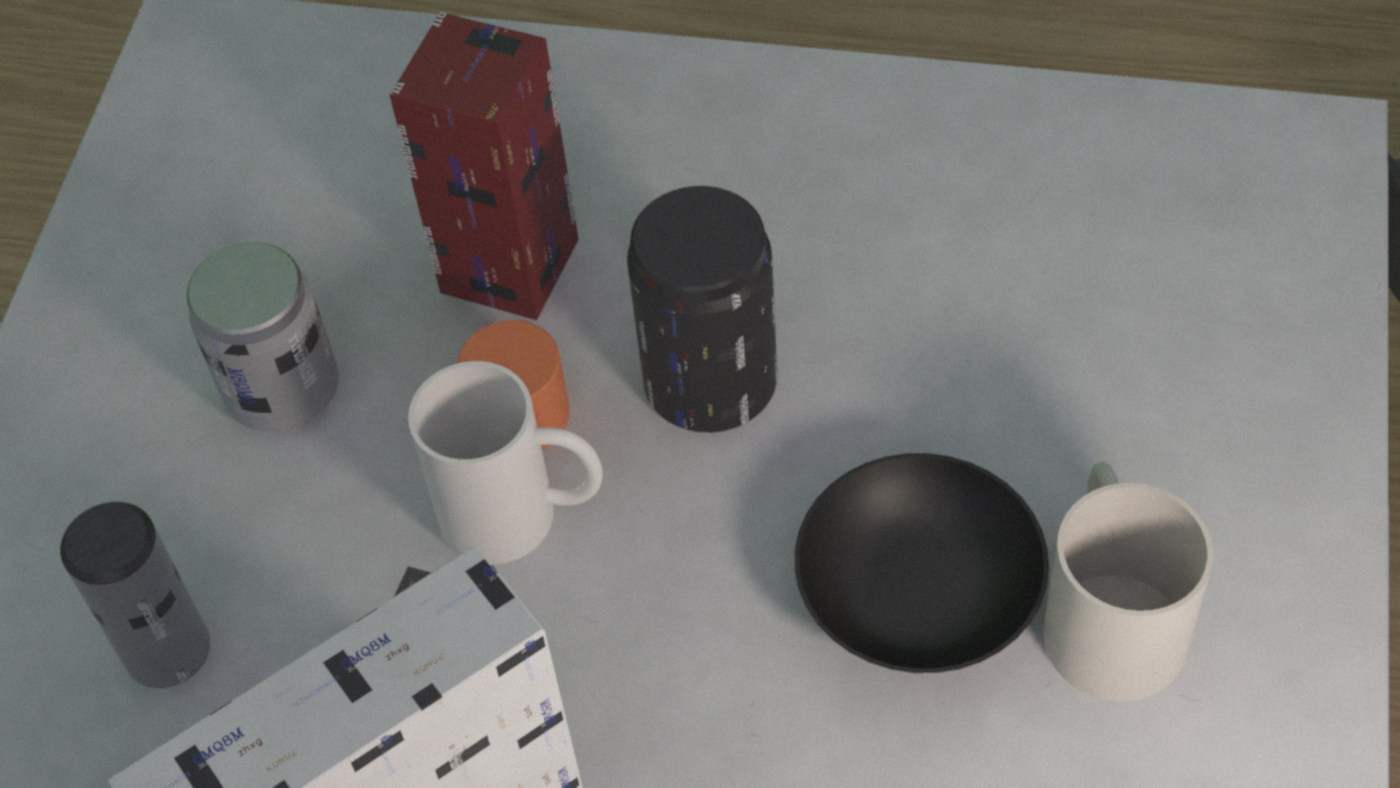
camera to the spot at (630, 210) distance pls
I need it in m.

1.48 m

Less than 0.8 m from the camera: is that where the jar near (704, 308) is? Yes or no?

no

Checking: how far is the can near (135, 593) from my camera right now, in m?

1.20 m

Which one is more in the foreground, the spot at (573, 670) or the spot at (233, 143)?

the spot at (573, 670)

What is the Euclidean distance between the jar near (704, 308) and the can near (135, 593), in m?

0.36 m

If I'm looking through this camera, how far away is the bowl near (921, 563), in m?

1.30 m

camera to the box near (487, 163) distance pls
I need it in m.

1.30 m

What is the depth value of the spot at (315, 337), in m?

1.34 m

